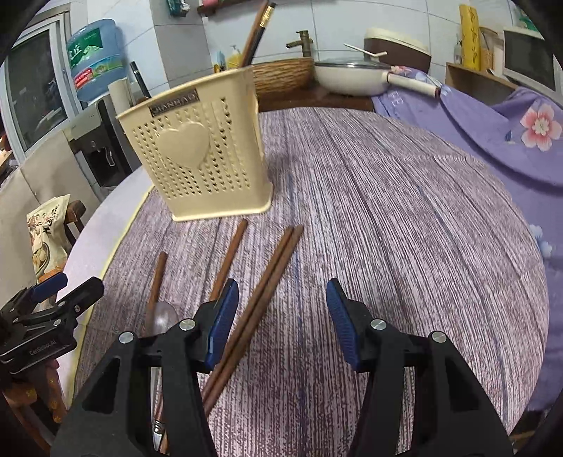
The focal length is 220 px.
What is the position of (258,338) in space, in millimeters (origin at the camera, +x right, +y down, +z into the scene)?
(-17, 83, 145)

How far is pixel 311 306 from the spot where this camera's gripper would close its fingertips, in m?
0.044

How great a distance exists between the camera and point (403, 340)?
0.063 meters

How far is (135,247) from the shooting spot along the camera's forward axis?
0.776ft

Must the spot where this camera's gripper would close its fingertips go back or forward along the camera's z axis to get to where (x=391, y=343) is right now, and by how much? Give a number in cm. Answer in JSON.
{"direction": "back", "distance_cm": 6.7}

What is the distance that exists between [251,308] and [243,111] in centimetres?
16.2

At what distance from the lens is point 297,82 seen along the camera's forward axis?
664 millimetres

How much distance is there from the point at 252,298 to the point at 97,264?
0.805ft

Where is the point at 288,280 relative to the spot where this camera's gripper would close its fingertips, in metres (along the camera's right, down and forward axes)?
(0.005, 0.008, 0.049)

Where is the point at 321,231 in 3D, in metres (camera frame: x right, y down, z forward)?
(0.039, 0.005, 0.211)

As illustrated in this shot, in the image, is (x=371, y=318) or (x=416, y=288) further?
(x=416, y=288)

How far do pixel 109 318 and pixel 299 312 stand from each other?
0.673 feet

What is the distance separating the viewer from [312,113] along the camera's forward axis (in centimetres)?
48.6

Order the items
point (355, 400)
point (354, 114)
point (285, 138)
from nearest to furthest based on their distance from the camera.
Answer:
1. point (355, 400)
2. point (285, 138)
3. point (354, 114)

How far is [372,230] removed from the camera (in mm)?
200

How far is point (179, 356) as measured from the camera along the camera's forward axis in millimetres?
58

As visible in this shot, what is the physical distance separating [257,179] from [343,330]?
172 mm

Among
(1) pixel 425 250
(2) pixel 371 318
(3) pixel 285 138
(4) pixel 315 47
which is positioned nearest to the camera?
(2) pixel 371 318

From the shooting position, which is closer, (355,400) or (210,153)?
(355,400)

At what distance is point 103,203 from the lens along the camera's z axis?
353mm

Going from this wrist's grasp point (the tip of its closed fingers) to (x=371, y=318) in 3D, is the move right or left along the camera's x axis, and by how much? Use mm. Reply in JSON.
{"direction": "right", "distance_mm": 37}

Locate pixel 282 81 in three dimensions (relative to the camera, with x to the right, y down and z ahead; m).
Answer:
(0.002, -0.509, 0.635)

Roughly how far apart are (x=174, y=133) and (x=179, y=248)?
0.125m

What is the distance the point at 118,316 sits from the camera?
166 mm

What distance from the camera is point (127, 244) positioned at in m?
0.241

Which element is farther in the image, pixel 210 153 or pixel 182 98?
pixel 210 153

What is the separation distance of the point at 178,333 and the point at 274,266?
12.2cm
